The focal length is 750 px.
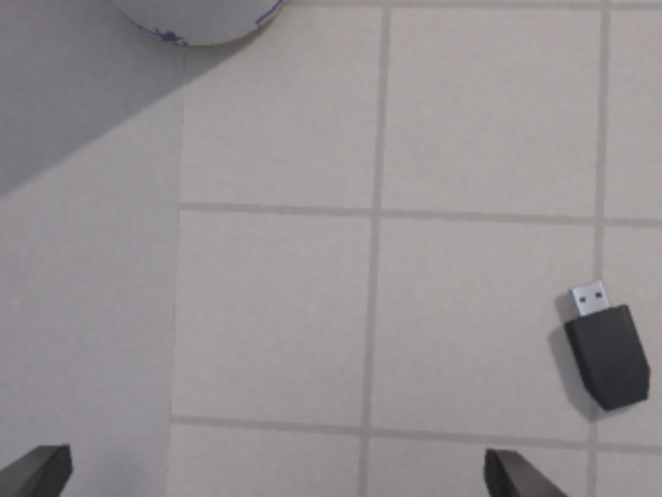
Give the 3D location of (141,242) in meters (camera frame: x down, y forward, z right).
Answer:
(-0.001, 0.185, -0.047)

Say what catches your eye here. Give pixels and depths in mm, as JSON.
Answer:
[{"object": "plug", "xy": [607, 349], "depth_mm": 168}]

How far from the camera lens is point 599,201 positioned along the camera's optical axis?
0.586ft

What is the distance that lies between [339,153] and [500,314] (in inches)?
2.15

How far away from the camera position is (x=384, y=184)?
0.183m

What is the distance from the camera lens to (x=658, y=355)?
0.172m

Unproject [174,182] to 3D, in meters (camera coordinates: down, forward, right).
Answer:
(-0.016, 0.187, -0.039)

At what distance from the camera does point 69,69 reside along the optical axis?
0.635 feet

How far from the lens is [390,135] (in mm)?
185

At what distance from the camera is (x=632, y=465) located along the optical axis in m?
0.169

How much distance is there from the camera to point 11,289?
0.611ft

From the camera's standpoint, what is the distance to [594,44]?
0.605 feet
